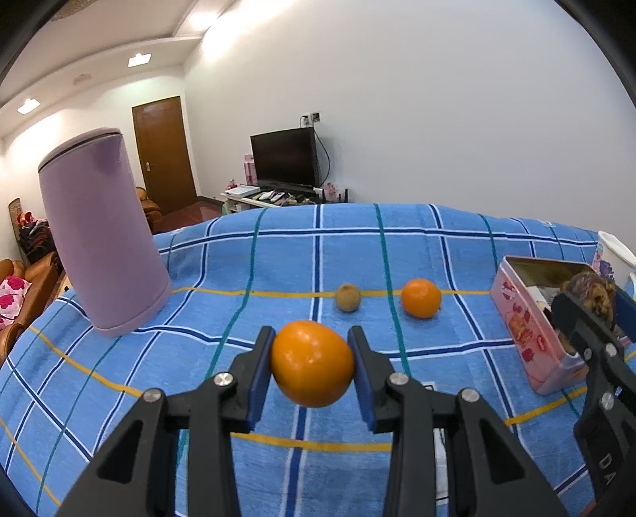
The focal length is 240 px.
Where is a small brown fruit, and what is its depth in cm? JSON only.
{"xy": [348, 297], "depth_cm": 23.1}
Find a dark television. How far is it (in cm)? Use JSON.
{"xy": [285, 157], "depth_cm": 170.9}
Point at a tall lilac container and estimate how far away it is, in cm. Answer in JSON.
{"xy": [103, 235], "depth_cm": 18.4}
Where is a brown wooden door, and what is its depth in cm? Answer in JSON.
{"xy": [165, 155], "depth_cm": 319.8}
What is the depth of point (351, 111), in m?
1.294
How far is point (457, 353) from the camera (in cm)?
17.3
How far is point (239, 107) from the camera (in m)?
2.073
